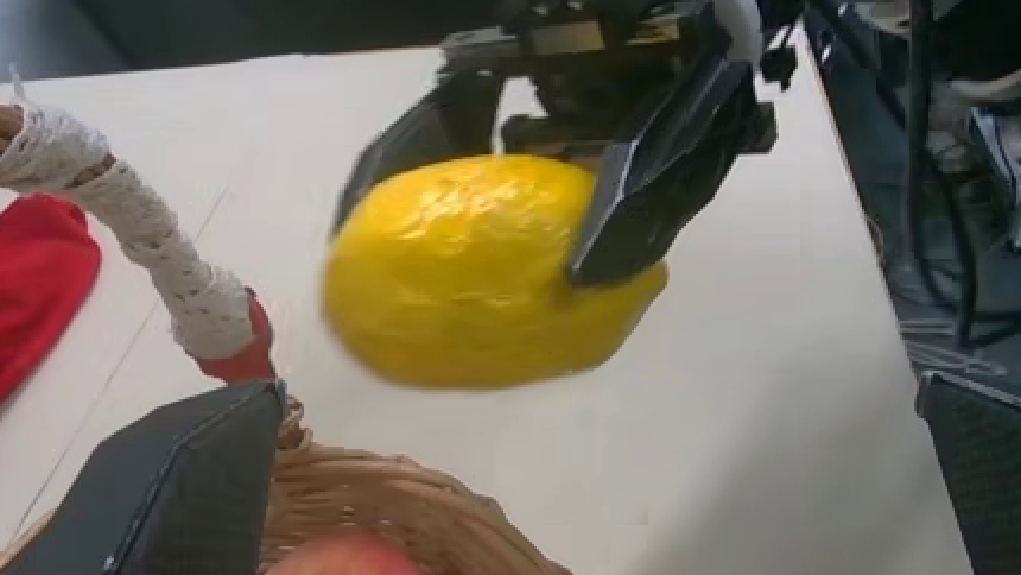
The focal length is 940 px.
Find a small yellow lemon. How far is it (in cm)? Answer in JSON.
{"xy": [445, 288], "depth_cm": 17.7}
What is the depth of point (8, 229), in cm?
57.1
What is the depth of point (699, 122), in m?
0.198
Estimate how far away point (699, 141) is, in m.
0.197
